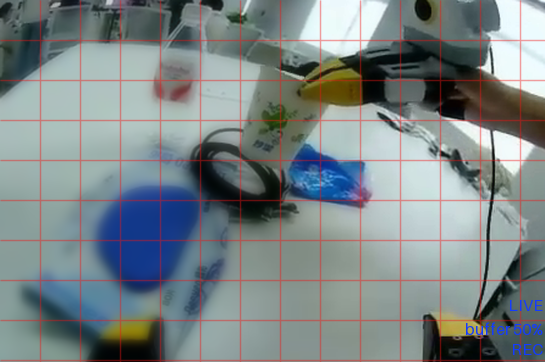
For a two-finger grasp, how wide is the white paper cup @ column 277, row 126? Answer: Around 5.9 cm.
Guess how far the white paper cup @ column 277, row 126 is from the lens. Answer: Around 21.2 cm.
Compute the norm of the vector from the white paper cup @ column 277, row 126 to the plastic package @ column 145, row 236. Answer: Around 14.0 cm.
